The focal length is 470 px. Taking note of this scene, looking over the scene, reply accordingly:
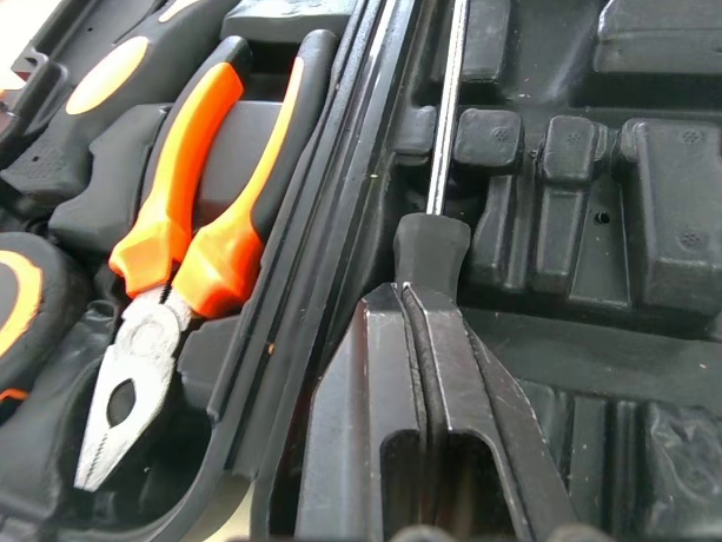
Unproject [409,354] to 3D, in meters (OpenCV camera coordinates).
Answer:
(0.007, 0.012, 0.069)

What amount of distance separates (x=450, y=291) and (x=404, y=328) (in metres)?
0.030

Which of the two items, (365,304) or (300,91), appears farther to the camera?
(300,91)

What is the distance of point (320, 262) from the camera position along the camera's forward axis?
10.9 cm

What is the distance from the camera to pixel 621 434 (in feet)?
0.311

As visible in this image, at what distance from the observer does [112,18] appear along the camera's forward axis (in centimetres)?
18.5

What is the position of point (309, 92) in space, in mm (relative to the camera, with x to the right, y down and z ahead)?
(-15, -51, 135)

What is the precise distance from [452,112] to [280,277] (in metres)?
0.066

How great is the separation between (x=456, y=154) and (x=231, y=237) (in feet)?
0.202

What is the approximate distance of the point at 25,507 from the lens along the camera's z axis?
0.103 metres

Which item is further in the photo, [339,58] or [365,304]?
[339,58]

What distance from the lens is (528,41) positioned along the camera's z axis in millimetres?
139

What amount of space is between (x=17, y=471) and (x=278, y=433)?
6.7 cm

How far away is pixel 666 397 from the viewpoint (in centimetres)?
10.3

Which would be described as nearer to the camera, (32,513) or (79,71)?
(32,513)

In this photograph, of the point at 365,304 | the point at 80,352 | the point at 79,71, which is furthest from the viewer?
the point at 79,71

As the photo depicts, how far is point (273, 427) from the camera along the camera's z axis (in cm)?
9.4

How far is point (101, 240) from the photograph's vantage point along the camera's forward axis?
0.444 feet

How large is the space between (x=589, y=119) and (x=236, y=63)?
0.113 metres

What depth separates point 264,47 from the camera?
161 mm

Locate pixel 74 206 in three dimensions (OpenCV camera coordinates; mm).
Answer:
(-87, -19, 141)

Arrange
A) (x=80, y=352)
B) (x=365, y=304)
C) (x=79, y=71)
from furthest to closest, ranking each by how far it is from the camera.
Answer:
(x=79, y=71) > (x=80, y=352) > (x=365, y=304)
